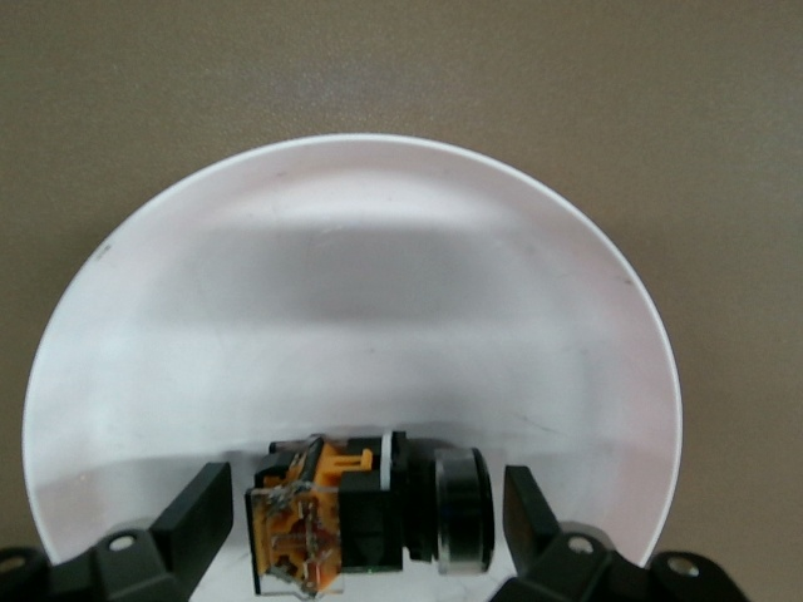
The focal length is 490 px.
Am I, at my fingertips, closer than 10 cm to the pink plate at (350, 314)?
yes

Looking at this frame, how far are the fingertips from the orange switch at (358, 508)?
0.034 m.

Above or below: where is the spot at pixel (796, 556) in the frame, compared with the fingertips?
Below.

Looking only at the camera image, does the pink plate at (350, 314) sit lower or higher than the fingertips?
Higher.

